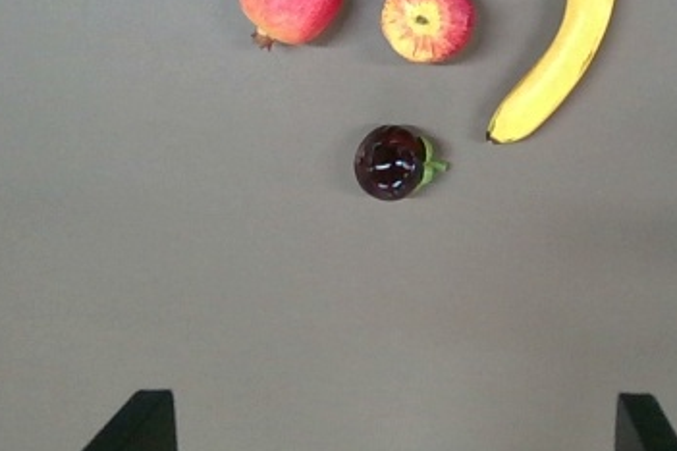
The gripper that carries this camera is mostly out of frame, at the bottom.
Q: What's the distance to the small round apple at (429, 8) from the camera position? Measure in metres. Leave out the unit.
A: 0.562
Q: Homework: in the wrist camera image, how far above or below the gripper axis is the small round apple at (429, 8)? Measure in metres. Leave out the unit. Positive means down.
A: -0.133
